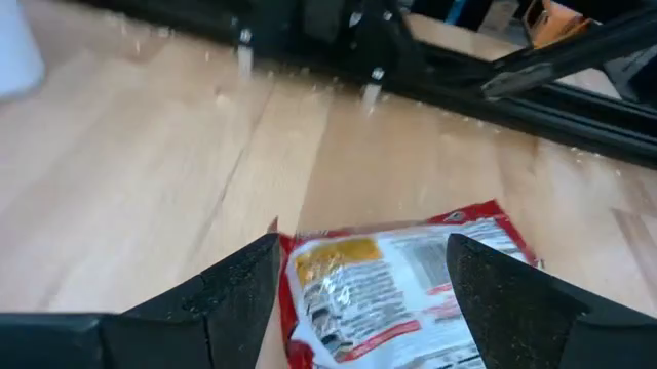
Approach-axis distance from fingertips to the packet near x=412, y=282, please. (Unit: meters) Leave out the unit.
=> 0.025
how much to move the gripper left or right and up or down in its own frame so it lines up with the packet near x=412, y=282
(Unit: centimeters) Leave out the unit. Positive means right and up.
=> 2.5, -3.2
